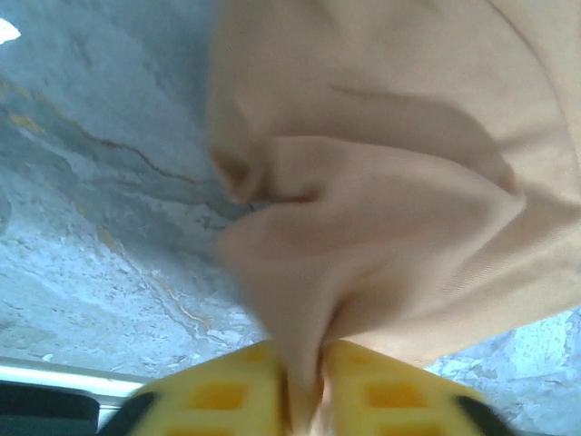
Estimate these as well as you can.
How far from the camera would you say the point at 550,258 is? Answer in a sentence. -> The camera is 13.8 cm from the point at 550,258.
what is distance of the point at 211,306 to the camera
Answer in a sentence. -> I'd estimate 11.5 cm.
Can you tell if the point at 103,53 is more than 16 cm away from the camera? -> No.
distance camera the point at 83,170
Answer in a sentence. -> I'd say 7.8 cm.
